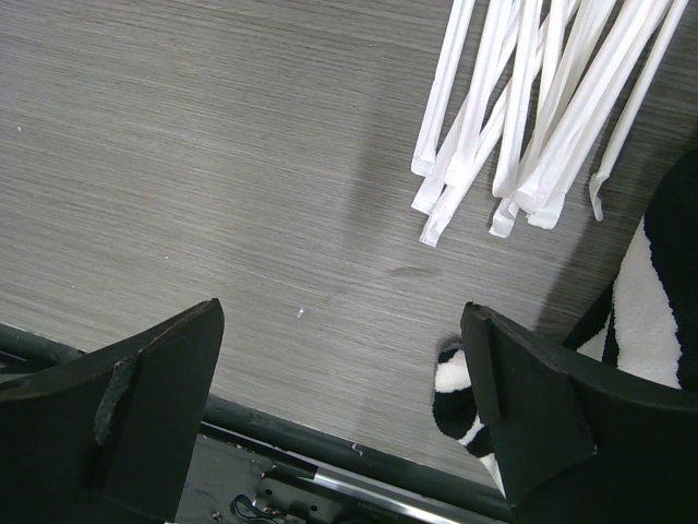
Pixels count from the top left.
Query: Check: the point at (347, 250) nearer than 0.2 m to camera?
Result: No.
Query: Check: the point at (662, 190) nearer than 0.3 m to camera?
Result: Yes.
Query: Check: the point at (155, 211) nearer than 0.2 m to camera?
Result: No.
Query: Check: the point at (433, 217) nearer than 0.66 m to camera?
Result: Yes.
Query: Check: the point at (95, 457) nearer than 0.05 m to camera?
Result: No.
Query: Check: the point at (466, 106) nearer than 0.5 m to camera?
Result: Yes.
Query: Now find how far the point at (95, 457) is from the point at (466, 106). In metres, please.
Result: 0.249
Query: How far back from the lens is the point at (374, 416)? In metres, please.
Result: 0.330
